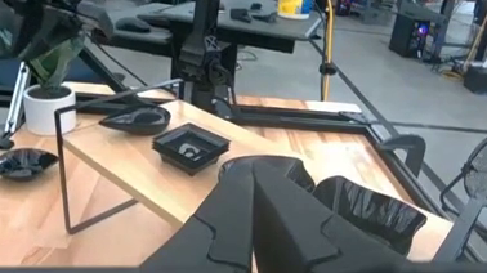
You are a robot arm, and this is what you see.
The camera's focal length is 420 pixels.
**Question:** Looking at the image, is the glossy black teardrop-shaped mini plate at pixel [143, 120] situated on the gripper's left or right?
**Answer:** Left.

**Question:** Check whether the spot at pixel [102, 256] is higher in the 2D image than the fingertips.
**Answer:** No.

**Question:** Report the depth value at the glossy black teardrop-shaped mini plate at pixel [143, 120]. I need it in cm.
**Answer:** ~51.0 centimeters.

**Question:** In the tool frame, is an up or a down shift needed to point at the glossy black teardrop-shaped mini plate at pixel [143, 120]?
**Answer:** Down.

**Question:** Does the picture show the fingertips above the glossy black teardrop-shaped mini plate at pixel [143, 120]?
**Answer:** No.

